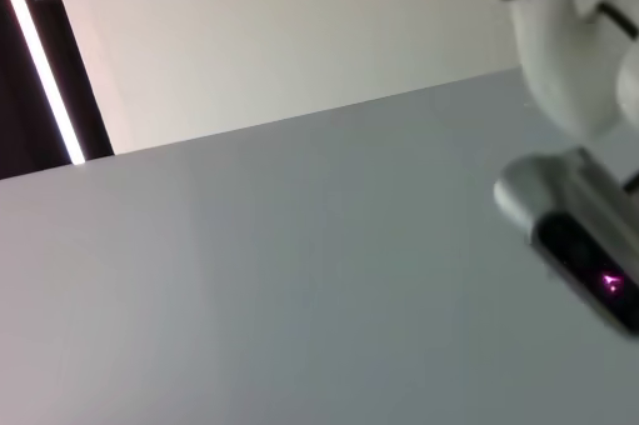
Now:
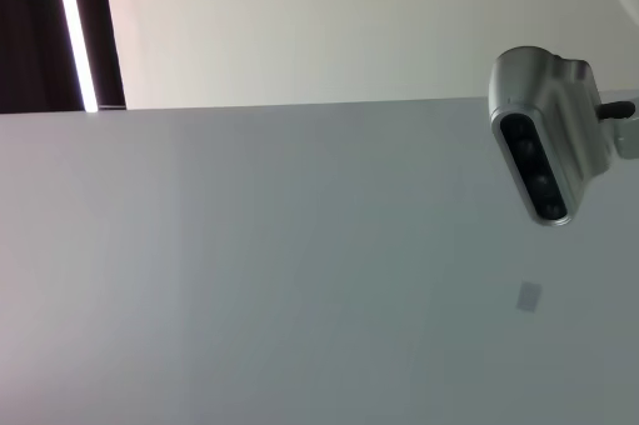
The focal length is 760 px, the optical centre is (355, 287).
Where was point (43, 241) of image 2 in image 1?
[63, 295]
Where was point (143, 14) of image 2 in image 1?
[115, 61]
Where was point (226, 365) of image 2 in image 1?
[264, 387]
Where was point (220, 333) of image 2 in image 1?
[253, 356]
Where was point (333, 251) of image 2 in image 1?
[352, 257]
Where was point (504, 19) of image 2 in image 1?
[472, 5]
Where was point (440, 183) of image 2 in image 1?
[448, 170]
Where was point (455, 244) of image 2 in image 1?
[473, 228]
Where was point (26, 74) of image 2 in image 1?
[9, 139]
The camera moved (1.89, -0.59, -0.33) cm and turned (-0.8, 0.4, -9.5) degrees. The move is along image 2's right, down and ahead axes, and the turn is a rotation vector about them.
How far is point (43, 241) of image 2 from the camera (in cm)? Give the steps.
Same point in image 1: (63, 295)
Lens distortion: small
With the camera's turn undone = (63, 295) rotated by (0.8, -0.4, 9.5) degrees = (60, 236)
Disparity in x = 60 - 43 = 17 px
Pixels from centre = 60 - 355 = -295 px
Depth = (focal length * move right - pixels from centre * move ahead) / disparity = (760 * 1.89 - (-295) * (-0.33)) / 17 = (1436.4 - 97.35) / 17 = 1339.05 / 17 = 78.8 cm
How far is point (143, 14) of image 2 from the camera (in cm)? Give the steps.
Same point in image 1: (115, 61)
Lens distortion: small
With the camera's turn undone = (115, 61) rotated by (0.8, -0.4, 9.5) degrees = (150, 12)
Disparity in x = 150 - 143 = 7 px, too small to triangulate
Estimated depth ~ 210.0 cm
